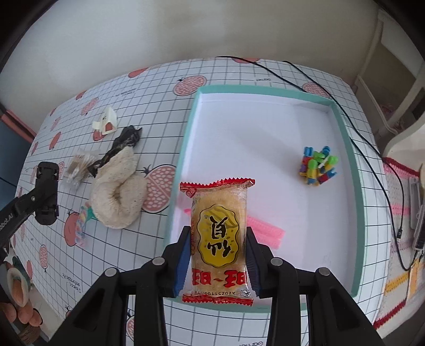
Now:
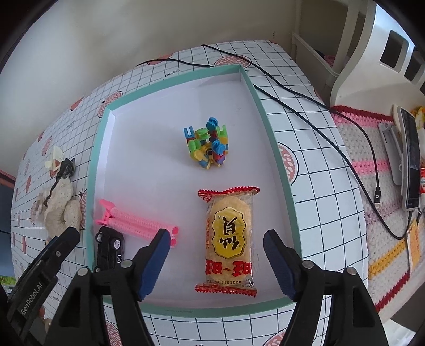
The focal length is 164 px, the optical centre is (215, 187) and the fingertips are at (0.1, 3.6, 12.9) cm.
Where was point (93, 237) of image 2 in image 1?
[173, 225]
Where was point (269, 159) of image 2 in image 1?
[347, 190]
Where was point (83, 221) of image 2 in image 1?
[147, 203]
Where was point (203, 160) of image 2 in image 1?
[314, 178]
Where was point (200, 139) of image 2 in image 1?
[316, 161]
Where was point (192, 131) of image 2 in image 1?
[311, 151]
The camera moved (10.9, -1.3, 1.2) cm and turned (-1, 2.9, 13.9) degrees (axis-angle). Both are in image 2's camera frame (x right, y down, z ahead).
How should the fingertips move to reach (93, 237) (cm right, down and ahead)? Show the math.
In image 1: (173, 225)
Lens distortion: too large to triangulate
Estimated depth ≈ 15.6 cm
Right of the camera ≈ -15.2 cm
Down from the camera ≈ 6.2 cm
From the fingertips = (right, down, depth) − fingertips = (-15.2, 6.2, 15.6) − (0.1, 3.6, 12.9) = (-15.3, 2.6, 2.7) cm
Is that point where the fingertips would close? no
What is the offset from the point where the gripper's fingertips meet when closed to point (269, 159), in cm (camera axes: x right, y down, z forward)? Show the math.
In image 1: (347, 190)
Lens distortion: too large to triangulate
Estimated depth ≈ 16.4 cm
Right of the camera ≈ 5.7 cm
Down from the camera ≈ -2.9 cm
From the fingertips = (right, down, depth) − fingertips = (5.7, -2.9, 16.4) − (0.1, 3.6, 12.9) = (5.6, -6.5, 3.5) cm
Is that point where the fingertips would close? no
